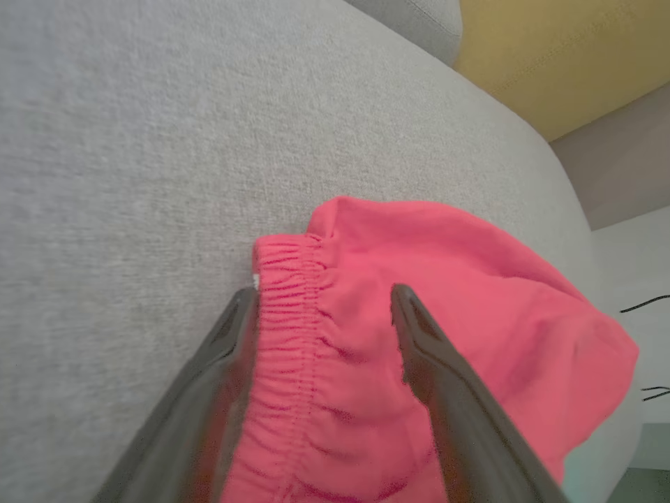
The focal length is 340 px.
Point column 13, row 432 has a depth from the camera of 7 centimeters.
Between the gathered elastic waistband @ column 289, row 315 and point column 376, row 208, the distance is 6 centimeters.
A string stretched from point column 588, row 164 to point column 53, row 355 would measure 94 centimeters.
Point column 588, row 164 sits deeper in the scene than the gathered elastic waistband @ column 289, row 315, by 63 centimeters.
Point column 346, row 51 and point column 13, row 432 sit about 24 centimeters from each other.
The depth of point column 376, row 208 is 15 centimeters.
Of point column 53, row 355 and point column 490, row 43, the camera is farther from point column 490, row 43.
